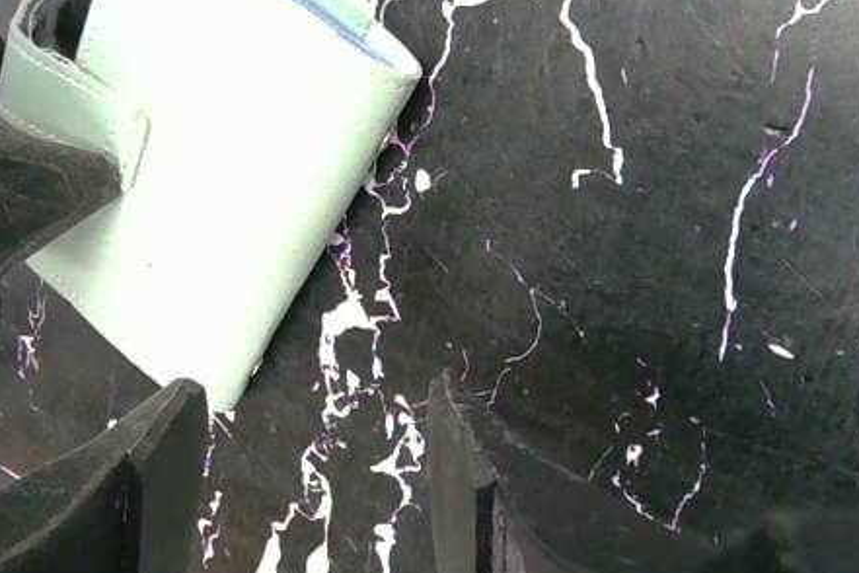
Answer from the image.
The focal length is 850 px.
Question: What's the forward offset of the card holder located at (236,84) from the fingertips along the tool axis?
(a) 15 centimetres
(b) 7 centimetres
Answer: b

Question: Looking at the gripper, is the card holder off to its left or its right?
(a) left
(b) right
Answer: a

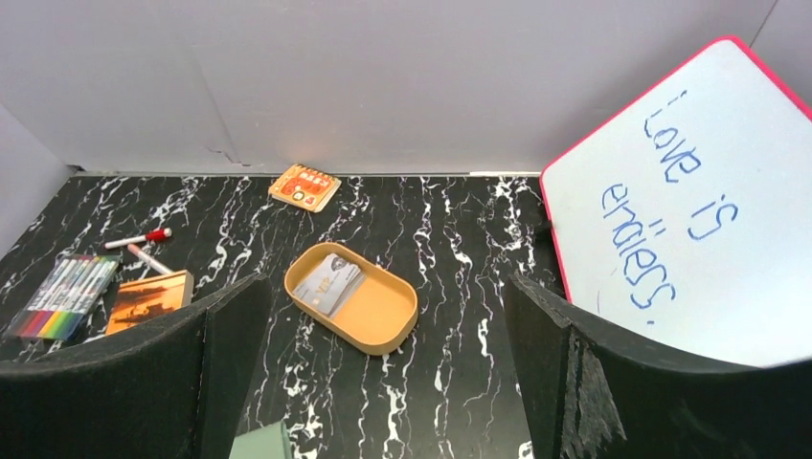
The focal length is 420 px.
Question: What's the forward offset of the tan oval tray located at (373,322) from the fingertips along the tool axis?
(a) 35 centimetres
(b) 19 centimetres
Answer: b

Question: Looking at the gripper, is the tan oval tray off to its left or its right?
(a) left
(b) right
Answer: a

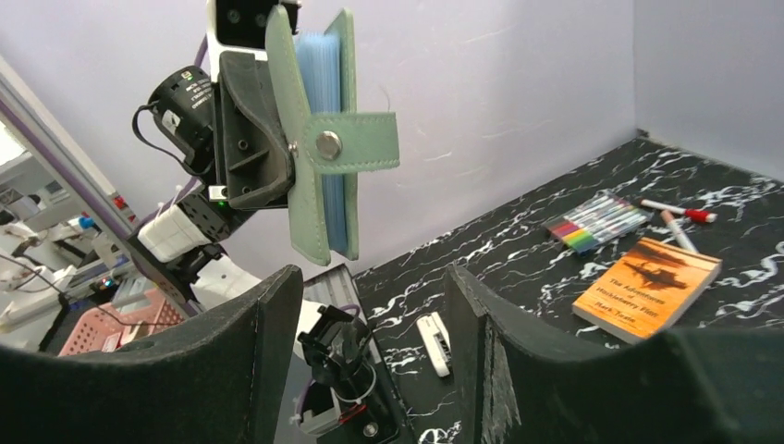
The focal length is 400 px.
Question: What's the forward offset of the card holder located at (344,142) from the fingertips along the tool axis?
(a) 4 centimetres
(b) 7 centimetres
Answer: a

